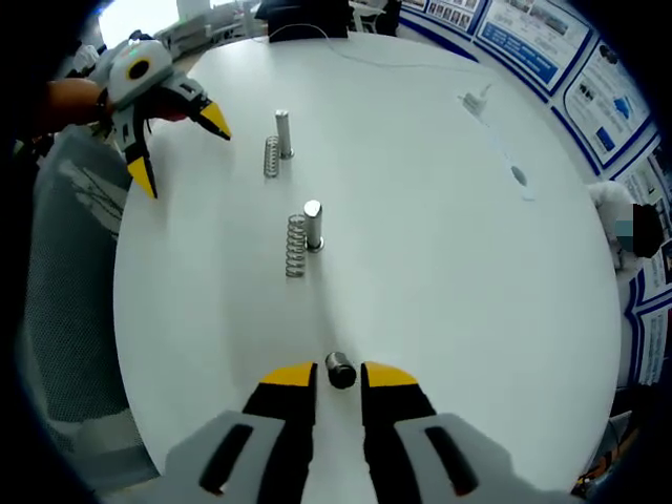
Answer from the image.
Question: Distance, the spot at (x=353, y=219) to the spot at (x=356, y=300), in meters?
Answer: 0.073

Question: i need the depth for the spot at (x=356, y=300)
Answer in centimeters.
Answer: 17.9

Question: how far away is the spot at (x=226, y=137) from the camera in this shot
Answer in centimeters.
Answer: 18.6

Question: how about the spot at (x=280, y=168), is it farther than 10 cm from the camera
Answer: yes

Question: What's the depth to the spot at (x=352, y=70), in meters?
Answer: 0.306

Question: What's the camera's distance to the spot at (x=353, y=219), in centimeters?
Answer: 20.1

